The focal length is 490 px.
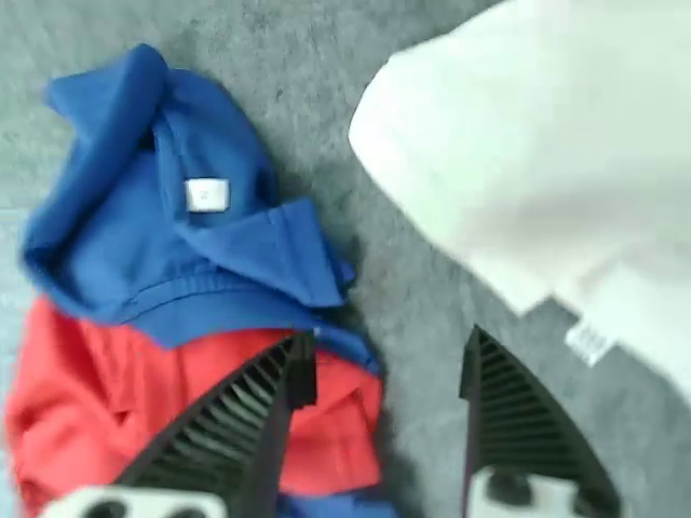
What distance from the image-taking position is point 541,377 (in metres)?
0.206

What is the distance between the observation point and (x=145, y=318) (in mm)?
193

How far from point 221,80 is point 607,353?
0.219 metres

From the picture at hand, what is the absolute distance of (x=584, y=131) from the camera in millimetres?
178

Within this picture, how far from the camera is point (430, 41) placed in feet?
0.693

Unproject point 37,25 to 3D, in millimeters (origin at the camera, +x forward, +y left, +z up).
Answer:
(294, 186, 142)

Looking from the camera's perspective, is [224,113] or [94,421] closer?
[94,421]

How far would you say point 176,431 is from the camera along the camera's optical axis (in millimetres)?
92

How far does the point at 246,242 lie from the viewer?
193 millimetres

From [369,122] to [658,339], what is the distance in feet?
0.471

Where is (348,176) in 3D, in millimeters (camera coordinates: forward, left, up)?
(229, -2, 40)

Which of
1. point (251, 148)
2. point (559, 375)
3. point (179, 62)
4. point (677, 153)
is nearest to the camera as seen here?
point (677, 153)

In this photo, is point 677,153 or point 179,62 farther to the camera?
point 179,62

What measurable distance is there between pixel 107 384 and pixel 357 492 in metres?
0.116

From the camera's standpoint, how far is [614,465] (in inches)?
7.79

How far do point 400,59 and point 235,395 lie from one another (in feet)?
0.533

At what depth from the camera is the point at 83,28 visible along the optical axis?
0.920ft

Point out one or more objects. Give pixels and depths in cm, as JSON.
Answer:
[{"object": "red shirt", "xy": [120, 422], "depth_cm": 20.3}, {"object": "blue shirt", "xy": [185, 216], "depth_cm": 19.8}]
